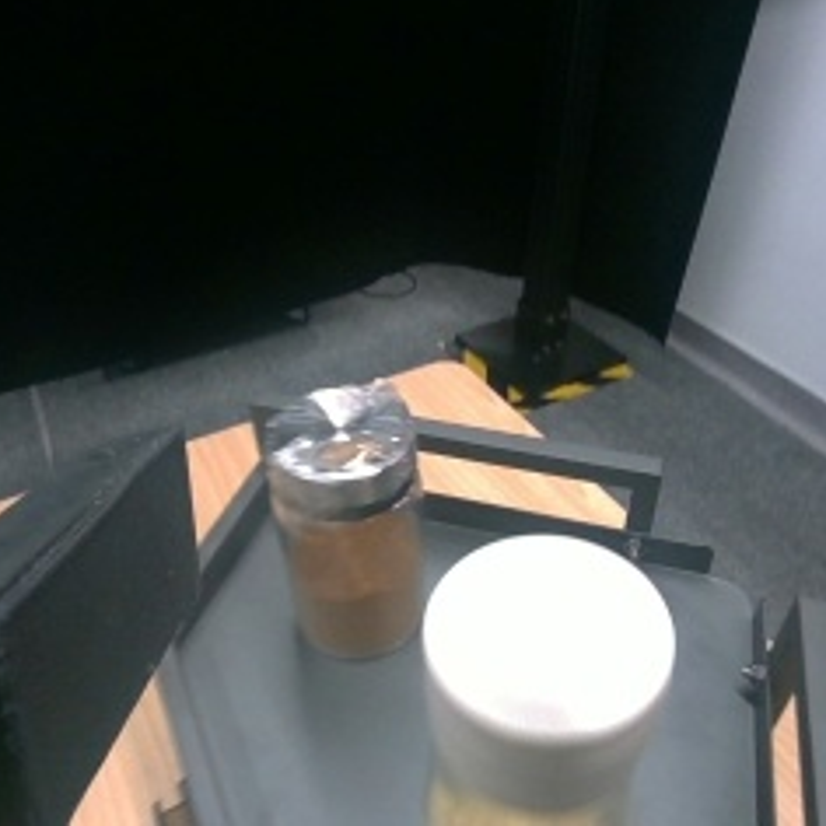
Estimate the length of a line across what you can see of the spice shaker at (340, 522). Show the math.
True size ≈ 5.4 cm
Edge pixels: (281, 530), (416, 514)
Apparent size = √((416 - 281)² + (530 - 514)²) = 136 px
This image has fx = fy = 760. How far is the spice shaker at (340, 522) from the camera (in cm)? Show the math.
Depth = focal length · true size / apparent size = 760 · 5.4 / 136 = 30.2 cm
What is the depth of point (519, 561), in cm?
20.2
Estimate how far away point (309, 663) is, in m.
0.334
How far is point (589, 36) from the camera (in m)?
1.316
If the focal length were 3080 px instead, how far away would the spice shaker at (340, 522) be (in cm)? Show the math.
Depth = focal length · true size / apparent size = 3080 · 5.4 / 136 = 122.3 cm
